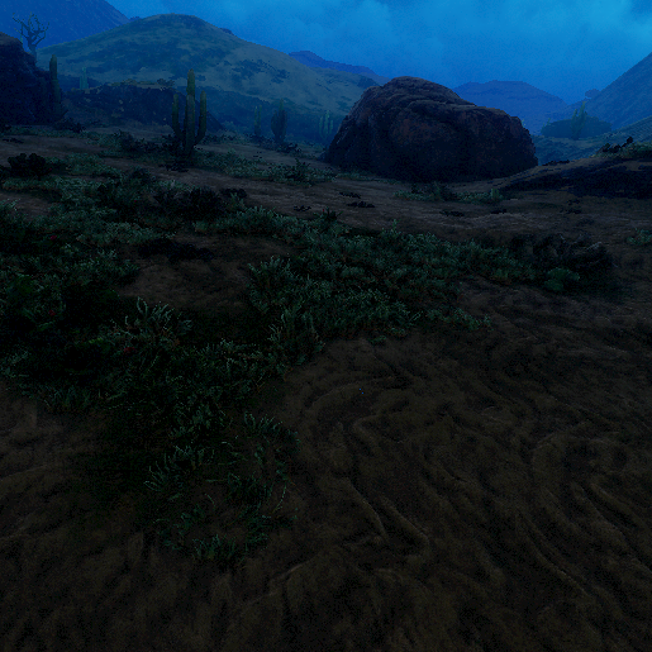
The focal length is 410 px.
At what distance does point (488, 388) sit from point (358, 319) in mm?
1246

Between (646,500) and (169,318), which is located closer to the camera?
(646,500)

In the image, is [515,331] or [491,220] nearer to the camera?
[515,331]

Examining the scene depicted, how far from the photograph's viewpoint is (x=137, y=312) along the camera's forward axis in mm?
3539

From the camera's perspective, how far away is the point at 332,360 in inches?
132

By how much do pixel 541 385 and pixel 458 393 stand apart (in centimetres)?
81

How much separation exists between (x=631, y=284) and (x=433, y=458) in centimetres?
583

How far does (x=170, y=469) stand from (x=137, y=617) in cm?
68

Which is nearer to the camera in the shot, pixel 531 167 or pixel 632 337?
pixel 632 337

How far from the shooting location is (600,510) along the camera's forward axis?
7.75 feet

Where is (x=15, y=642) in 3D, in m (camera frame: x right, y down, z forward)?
(-1.05, 1.06, 1.40)

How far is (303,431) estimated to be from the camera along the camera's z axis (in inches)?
99.3

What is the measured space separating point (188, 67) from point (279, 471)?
242ft

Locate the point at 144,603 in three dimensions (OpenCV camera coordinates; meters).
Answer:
(-0.68, 1.03, 1.57)

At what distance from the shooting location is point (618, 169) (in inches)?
484

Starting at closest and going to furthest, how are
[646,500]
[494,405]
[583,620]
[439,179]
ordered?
[583,620], [646,500], [494,405], [439,179]

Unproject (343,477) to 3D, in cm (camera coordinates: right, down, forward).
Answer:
(9, 80, 224)

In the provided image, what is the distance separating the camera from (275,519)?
197cm

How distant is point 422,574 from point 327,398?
1.21 m

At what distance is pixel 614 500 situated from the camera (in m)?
2.41

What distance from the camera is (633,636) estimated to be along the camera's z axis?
1.79m

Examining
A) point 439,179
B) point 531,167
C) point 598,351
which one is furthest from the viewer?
point 439,179

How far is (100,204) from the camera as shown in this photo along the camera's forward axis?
6888 mm
